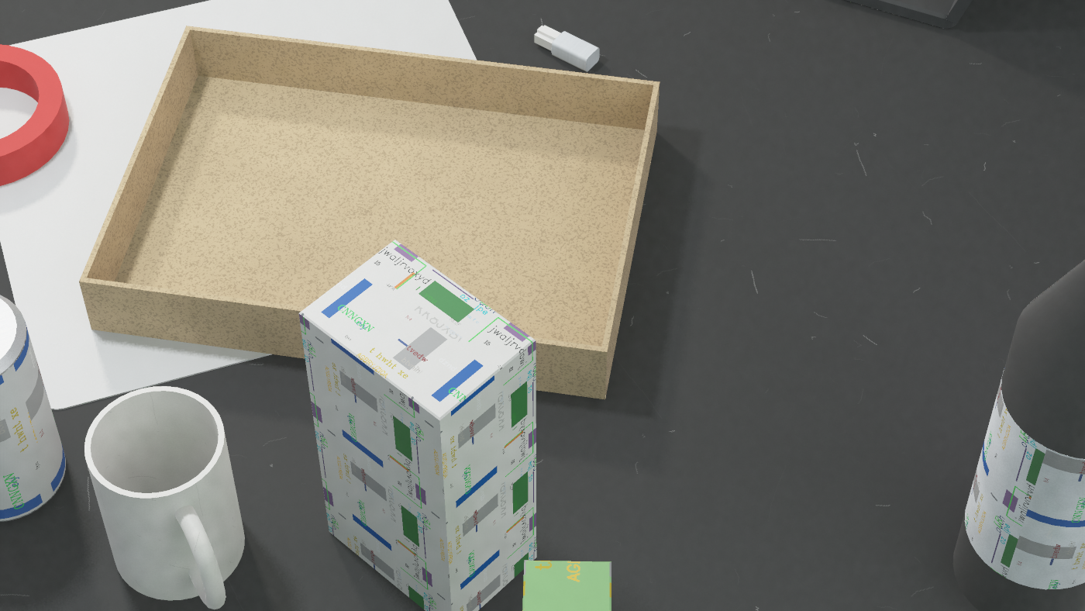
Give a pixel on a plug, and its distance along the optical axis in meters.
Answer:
[568,47], 1.330 meters

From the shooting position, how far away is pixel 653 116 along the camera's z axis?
1251 millimetres

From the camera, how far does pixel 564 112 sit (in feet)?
4.244

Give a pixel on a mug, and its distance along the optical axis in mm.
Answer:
[176,520], 1023 mm

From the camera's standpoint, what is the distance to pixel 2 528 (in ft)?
3.623

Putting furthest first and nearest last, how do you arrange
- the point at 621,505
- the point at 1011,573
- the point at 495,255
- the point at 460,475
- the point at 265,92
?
the point at 265,92, the point at 495,255, the point at 621,505, the point at 1011,573, the point at 460,475

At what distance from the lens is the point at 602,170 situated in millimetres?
1270

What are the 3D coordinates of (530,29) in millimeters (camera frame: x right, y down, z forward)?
(-8, -182, 1359)

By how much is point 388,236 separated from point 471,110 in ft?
0.385

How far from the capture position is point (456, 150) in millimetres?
1281

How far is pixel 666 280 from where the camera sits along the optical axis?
3.996 ft

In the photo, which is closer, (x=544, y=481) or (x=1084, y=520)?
(x=1084, y=520)

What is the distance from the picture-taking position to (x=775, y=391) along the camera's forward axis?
116.4 cm

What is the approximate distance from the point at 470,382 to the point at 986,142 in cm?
49.2

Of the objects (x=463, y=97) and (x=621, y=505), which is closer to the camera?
(x=621, y=505)

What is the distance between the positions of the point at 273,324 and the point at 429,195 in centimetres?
14.9

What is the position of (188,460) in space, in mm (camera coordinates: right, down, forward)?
(-187, 82, 1092)

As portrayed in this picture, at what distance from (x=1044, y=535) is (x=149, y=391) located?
0.450 metres

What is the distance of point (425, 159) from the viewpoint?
1276 millimetres
